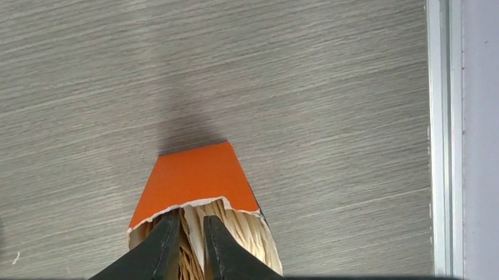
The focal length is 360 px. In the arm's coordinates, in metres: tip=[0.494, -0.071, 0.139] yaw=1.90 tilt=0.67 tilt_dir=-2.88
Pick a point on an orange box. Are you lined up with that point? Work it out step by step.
Orange box: at (196, 174)
Where the gripper would land if lowered straight down: (189, 222)
Gap right in the picture ≈ 0.006 m
Gap up in the picture ≈ 0.011 m
Picture right, in the arm's axes = (cos(yaw), sin(yaw)) = (cos(1.90), sin(1.90)) = (-0.323, 0.946)
Picture up, in the arm's axes = (-sin(yaw), cos(yaw)) = (-0.946, -0.323)
Move = gap right × picture right + gap up × picture up = 0.006 × (-0.323, 0.946) + 0.011 × (-0.946, -0.323) = (-0.012, 0.002) m
Goal = tip + move = (0.494, -0.071) + (-0.012, 0.002) = (0.482, -0.069) m
Distance to move = √((-0.012)² + 0.002²) = 0.012 m
Lined up (within 0.02 m)? 0.012 < 0.02, so yes
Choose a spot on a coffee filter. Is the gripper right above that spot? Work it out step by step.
Coffee filter: at (191, 277)
Where the gripper would land if lowered straight down: (189, 222)
Gap right in the picture ≈ 0.001 m
Gap up in the picture ≈ -0.022 m
Picture right, in the arm's axes = (cos(yaw), sin(yaw)) = (cos(1.90), sin(1.90)) = (-0.323, 0.946)
Picture up, in the arm's axes = (-sin(yaw), cos(yaw)) = (-0.946, -0.323)
Move = gap right × picture right + gap up × picture up = 0.001 × (-0.323, 0.946) + (-0.022) × (-0.946, -0.323) = (0.020, 0.008) m
Goal = tip + move = (0.494, -0.071) + (0.020, 0.008) = (0.514, -0.063) m
Distance to move = √(0.020² + 0.008²) = 0.022 m
Lined up (within 0.02 m)? 0.022 ≥ 0.02, so no
